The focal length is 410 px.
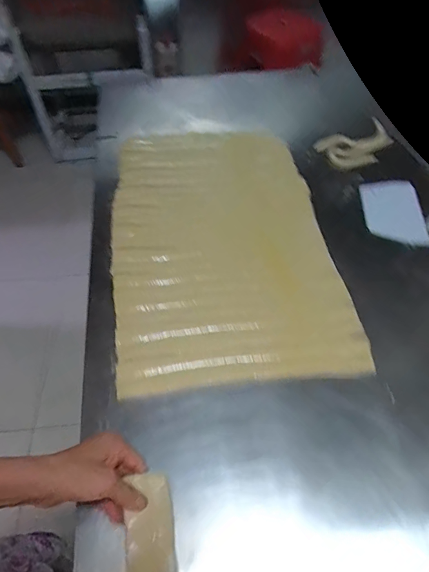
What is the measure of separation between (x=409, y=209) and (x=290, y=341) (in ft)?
1.261

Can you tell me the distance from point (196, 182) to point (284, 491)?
0.564 m

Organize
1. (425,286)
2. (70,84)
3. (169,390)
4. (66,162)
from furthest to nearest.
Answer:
(66,162) → (70,84) → (425,286) → (169,390)

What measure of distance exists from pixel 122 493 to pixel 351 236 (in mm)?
547

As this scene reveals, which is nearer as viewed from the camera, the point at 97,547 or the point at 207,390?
the point at 97,547

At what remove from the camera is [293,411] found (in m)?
0.531

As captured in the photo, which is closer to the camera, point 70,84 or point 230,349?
point 230,349

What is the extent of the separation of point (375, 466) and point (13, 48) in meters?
2.178

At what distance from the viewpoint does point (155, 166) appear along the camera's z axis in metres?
0.817

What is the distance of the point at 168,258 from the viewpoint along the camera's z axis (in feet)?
2.213

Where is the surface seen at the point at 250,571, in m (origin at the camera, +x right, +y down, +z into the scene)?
(0.040, 0.320, 0.457)

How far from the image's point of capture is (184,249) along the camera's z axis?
690mm

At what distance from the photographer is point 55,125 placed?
216.4cm

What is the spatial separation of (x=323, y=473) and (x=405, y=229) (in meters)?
0.458

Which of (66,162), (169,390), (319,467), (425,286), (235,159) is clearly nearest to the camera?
(319,467)

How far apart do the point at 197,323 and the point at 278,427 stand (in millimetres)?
183

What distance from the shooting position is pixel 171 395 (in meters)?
0.549

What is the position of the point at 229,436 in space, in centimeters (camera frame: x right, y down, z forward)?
(2.0, 19.4, 52.5)

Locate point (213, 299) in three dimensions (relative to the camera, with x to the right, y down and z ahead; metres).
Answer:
(-0.001, 0.021, 0.630)

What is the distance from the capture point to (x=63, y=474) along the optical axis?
38.4 centimetres

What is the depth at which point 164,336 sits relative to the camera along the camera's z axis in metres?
0.585

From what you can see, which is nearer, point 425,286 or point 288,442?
point 288,442

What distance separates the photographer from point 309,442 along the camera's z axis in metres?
0.510
